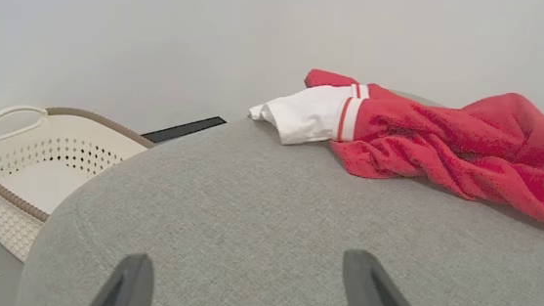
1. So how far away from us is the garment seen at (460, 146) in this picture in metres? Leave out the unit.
0.423
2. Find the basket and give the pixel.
(41, 160)
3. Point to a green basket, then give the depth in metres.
Not in this picture.
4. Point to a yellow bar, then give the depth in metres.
Not in this picture.
